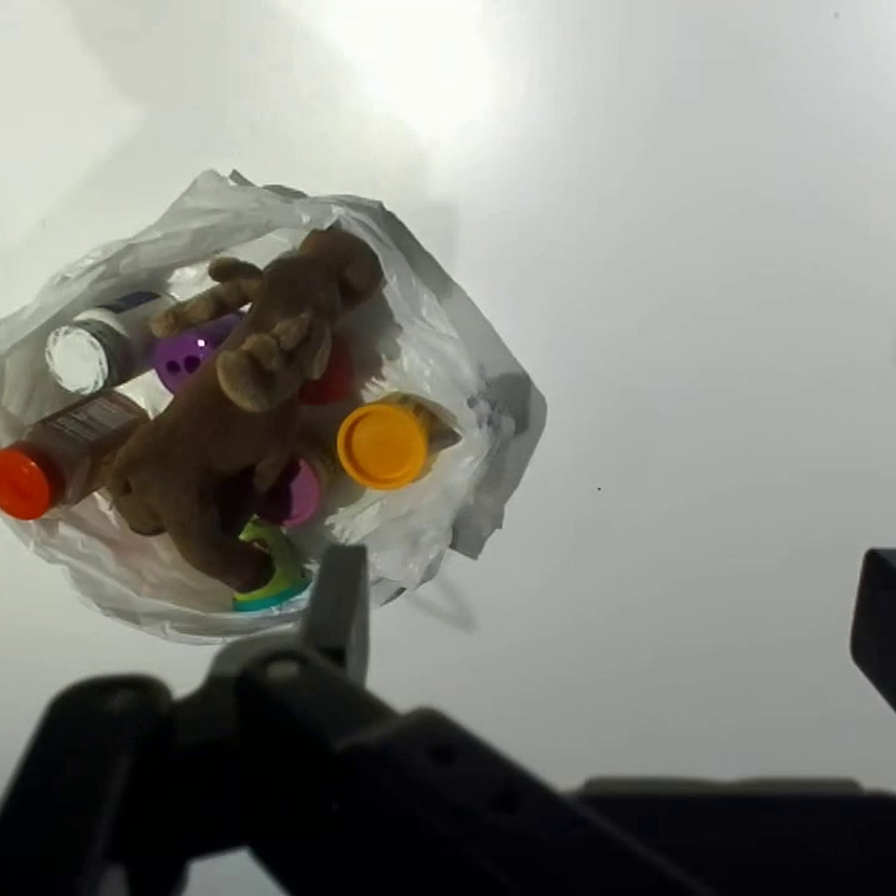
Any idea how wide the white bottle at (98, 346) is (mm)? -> 44mm
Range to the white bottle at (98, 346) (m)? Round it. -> 0.51m
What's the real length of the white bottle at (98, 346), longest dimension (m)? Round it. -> 0.06m
